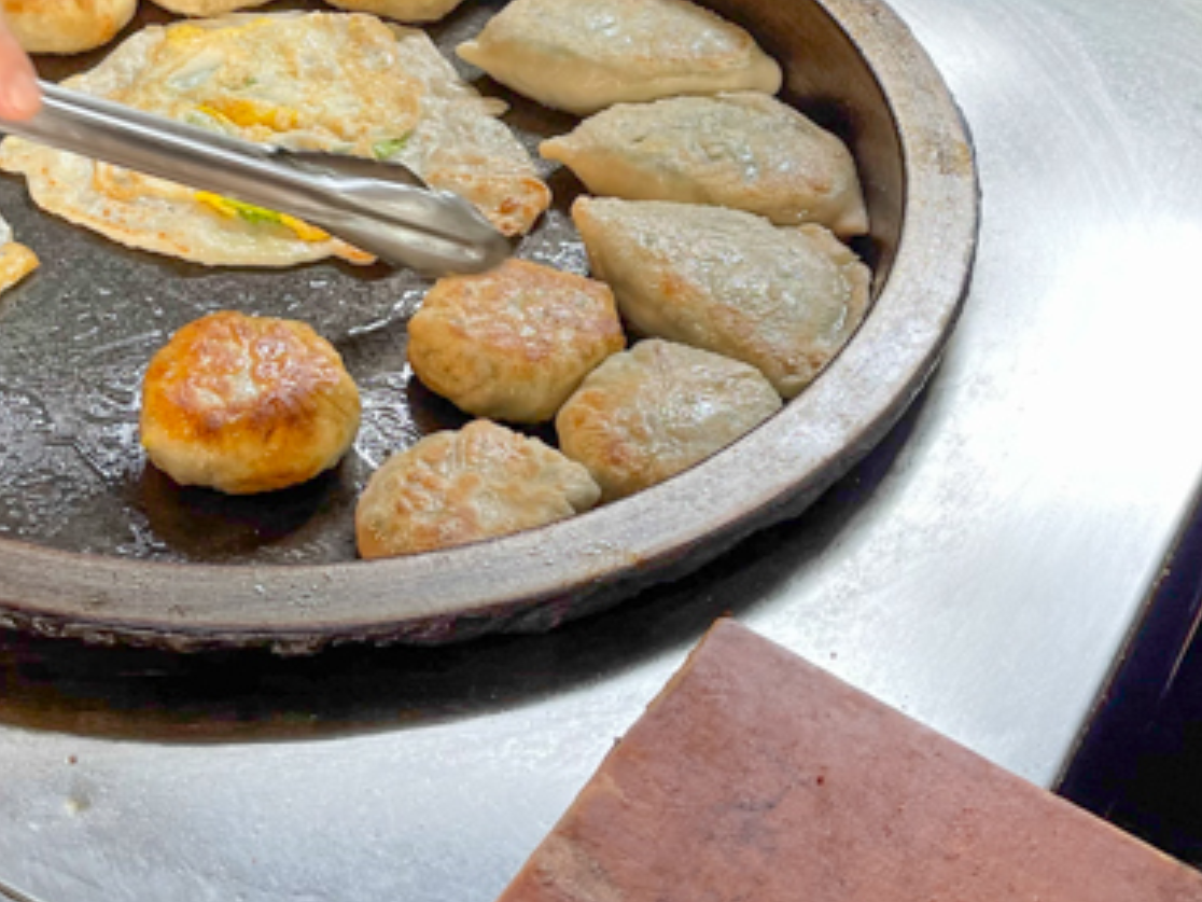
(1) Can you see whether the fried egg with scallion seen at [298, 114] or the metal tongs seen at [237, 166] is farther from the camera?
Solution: the fried egg with scallion
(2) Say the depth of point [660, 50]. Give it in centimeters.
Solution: around 98.9 centimeters
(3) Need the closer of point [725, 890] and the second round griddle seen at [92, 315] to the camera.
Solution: point [725, 890]
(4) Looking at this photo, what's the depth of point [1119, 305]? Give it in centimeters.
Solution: around 87.1 centimeters
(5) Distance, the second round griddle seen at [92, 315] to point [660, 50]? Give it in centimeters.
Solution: around 24.6 centimeters
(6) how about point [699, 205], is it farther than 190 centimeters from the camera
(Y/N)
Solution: N
